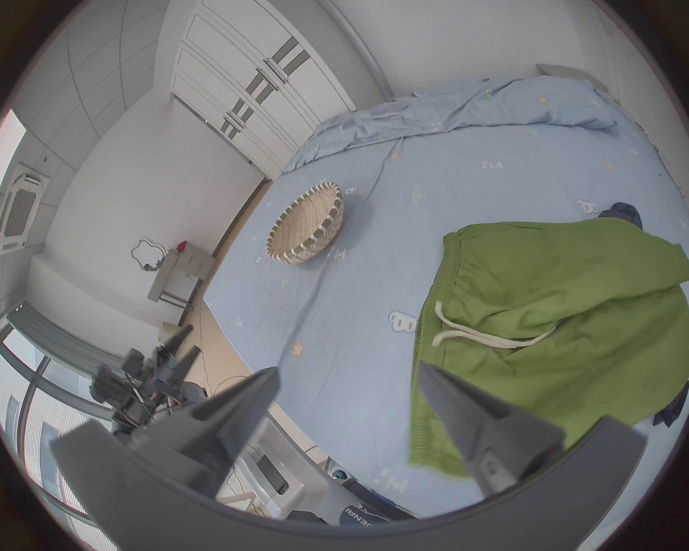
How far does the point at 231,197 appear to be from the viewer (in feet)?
9.034

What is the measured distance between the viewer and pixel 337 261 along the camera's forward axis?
441mm

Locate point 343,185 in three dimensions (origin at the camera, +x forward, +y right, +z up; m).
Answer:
(0.595, 0.001, 0.305)

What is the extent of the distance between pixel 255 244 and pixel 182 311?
2.971 meters

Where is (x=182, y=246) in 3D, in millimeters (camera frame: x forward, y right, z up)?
(2155, -2331, 419)

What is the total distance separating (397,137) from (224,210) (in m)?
3.139

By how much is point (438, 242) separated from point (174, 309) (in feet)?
11.935

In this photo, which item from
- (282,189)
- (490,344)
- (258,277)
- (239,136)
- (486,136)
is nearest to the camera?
(490,344)

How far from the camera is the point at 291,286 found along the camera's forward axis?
497 millimetres

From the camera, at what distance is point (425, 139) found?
488mm

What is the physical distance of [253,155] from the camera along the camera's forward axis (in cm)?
179.1

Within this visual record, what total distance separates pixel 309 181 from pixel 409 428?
89.8 centimetres

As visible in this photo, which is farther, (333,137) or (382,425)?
(333,137)

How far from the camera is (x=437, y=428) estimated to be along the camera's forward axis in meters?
0.180

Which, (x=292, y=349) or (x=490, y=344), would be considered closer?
(x=490, y=344)

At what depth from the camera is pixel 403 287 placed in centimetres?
32.1

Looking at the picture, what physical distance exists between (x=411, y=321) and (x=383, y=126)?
73.1cm

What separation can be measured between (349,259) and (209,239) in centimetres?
317.1

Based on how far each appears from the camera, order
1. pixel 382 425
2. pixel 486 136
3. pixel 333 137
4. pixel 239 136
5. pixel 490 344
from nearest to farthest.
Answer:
pixel 490 344
pixel 382 425
pixel 486 136
pixel 333 137
pixel 239 136

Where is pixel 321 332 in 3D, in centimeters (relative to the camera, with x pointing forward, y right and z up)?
(37.4, -4.6, -11.6)

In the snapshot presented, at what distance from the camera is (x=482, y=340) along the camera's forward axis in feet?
0.639

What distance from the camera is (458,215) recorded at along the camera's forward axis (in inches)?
12.60

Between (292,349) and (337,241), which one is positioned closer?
(292,349)
